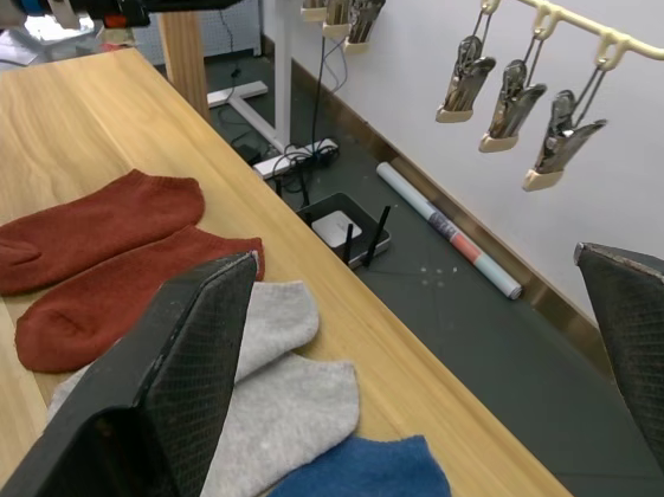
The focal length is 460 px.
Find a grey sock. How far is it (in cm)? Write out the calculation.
Location: (292, 410)
Edges: (244, 379), (299, 467)
Size in the image = √((299 − 244)² + (467 − 379)²) = 104 px
Actual size ≈ 7.1 cm
Distance from the camera = focal length × actual size ÷ size in the image = 460 × 7.1 ÷ 104 = 31.4 cm
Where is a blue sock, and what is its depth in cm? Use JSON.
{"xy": [361, 468], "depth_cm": 29.3}
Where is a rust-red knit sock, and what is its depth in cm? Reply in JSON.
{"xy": [56, 243], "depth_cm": 38.3}
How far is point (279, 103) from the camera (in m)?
1.455
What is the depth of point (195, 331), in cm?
7.2
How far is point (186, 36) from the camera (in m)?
0.599
